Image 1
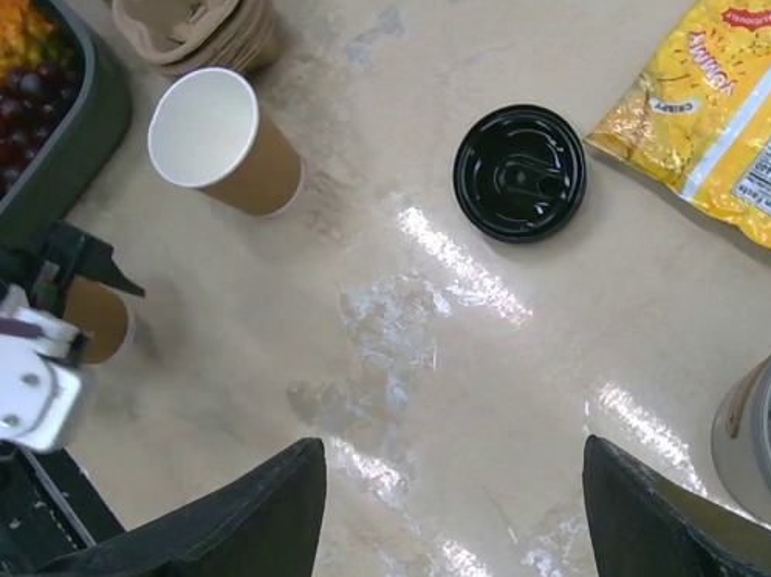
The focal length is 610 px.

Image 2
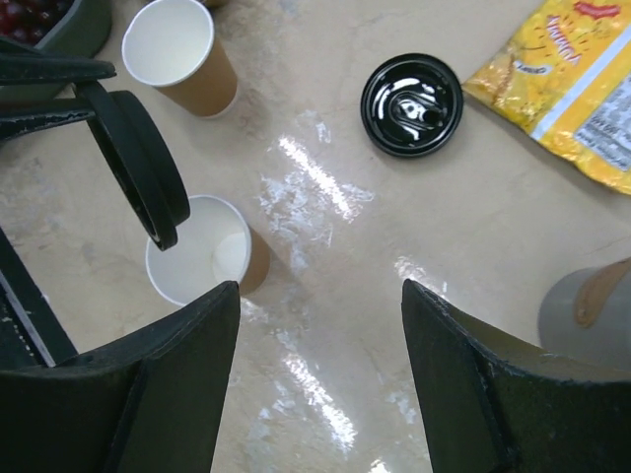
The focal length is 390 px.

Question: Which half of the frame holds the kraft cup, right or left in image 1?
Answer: left

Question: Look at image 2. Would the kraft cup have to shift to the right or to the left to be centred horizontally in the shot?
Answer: right

